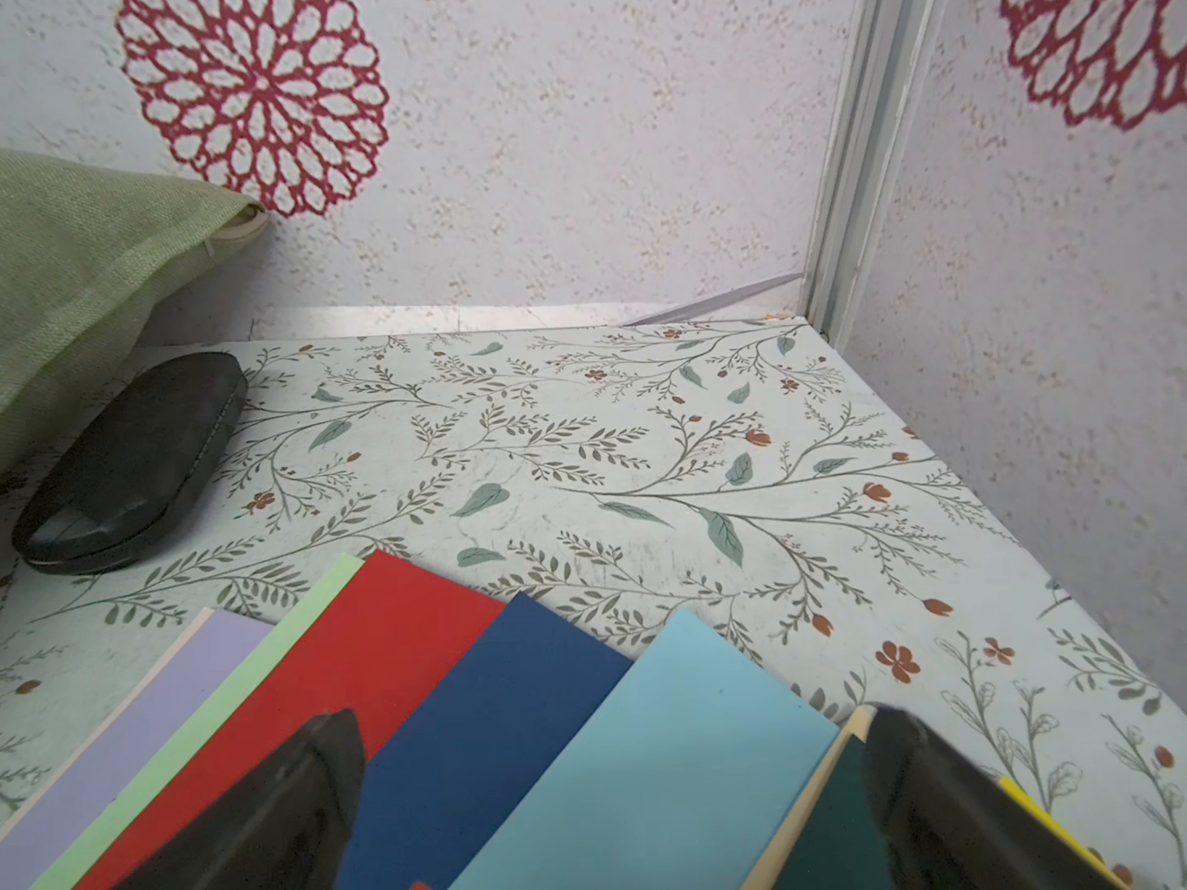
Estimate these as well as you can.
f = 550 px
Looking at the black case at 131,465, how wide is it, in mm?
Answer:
Around 69 mm, I'd say.
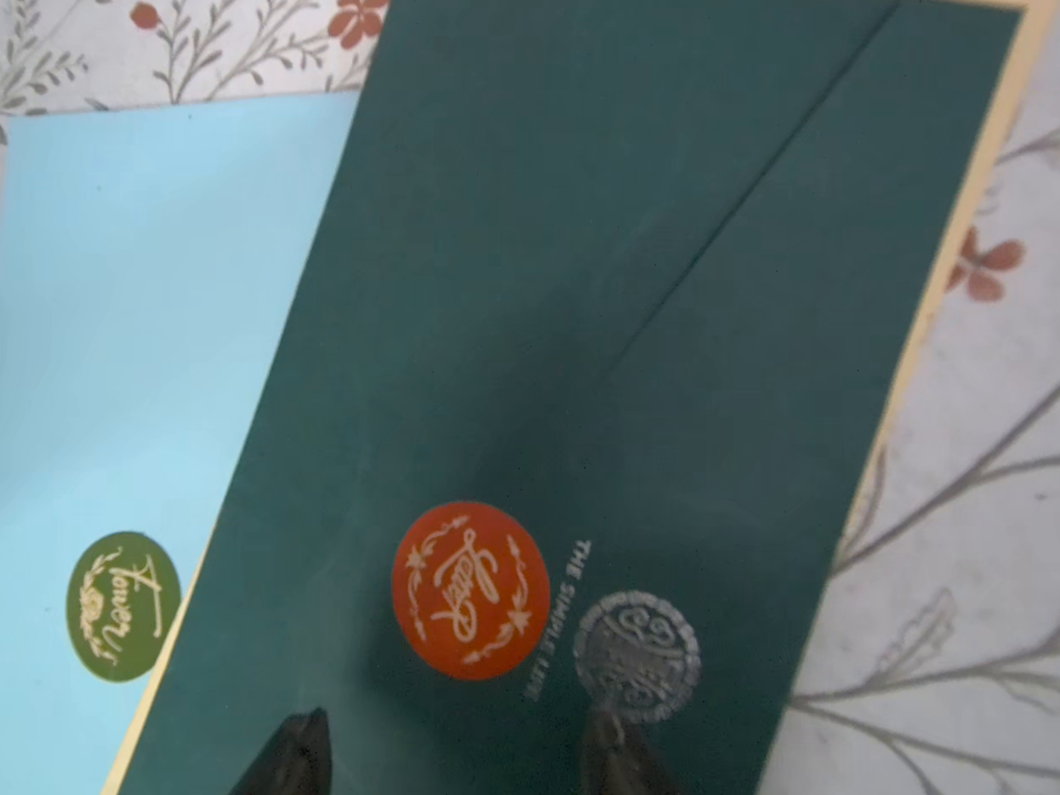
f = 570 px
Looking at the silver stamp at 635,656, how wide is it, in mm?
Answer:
Around 21 mm, I'd say.
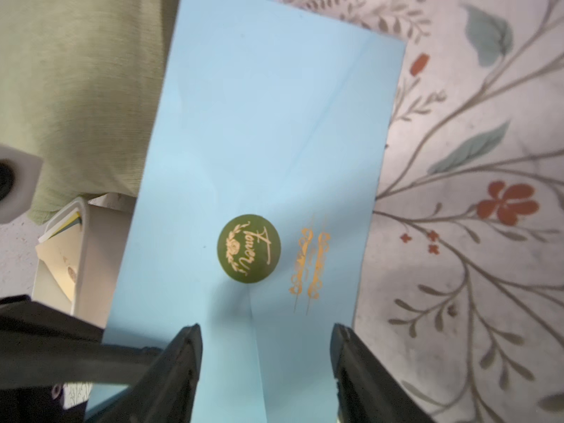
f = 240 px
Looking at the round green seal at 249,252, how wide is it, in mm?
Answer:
Around 30 mm, I'd say.
